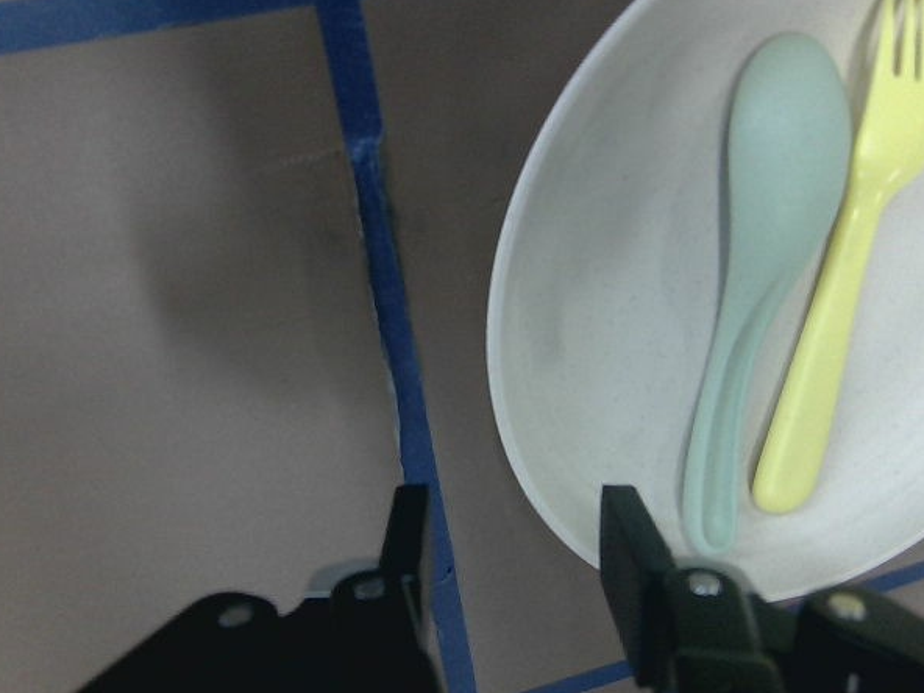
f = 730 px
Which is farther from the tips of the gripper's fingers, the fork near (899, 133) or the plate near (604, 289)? fork
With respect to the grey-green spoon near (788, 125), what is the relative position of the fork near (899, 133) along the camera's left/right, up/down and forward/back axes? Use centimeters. 3 right, then 0 down, then 0 forward
